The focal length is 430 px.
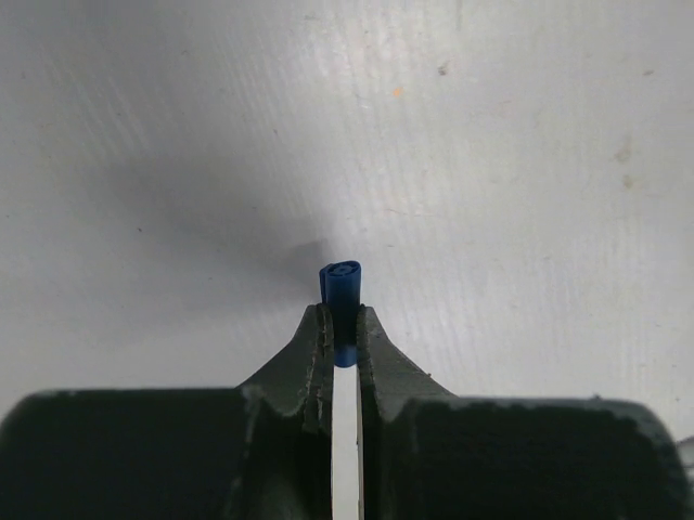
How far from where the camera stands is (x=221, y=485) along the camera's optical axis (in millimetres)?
36

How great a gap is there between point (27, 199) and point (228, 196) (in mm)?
61

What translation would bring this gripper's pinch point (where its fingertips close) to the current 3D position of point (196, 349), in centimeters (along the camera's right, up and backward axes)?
(-5.9, -1.6, -1.8)

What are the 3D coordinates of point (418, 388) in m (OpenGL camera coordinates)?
(0.013, -0.023, -0.079)

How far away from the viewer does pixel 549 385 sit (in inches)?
8.44

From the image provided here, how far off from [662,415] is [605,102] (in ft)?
0.505

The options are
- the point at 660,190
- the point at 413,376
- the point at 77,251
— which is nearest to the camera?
the point at 413,376

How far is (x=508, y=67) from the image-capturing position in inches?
5.47

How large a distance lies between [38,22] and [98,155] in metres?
0.036

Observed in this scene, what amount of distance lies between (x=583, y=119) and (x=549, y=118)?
14 mm

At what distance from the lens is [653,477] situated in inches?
1.15

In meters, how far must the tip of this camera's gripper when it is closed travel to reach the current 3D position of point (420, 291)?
0.039

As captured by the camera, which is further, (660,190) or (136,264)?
(660,190)

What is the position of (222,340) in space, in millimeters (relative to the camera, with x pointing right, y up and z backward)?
(-49, -30, -167)

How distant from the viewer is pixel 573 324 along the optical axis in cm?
19.8

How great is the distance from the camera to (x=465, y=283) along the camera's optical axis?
176 mm

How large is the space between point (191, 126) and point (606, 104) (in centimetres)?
14.3

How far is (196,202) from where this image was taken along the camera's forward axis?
141 mm

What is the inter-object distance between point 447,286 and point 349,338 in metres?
0.054

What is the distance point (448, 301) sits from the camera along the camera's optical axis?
17.8 centimetres

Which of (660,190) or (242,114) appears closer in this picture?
(242,114)

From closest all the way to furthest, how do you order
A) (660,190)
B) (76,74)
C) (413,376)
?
1. (413,376)
2. (76,74)
3. (660,190)

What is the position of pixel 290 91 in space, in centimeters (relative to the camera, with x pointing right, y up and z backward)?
(-1.8, 5.3, -13.0)

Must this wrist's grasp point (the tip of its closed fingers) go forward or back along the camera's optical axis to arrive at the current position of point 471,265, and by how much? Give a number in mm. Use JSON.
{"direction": "forward", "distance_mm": 23}

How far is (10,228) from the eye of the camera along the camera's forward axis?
13.3 centimetres

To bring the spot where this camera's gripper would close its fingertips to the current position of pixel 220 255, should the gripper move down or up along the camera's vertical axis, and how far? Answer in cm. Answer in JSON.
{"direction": "up", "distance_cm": 2.1}
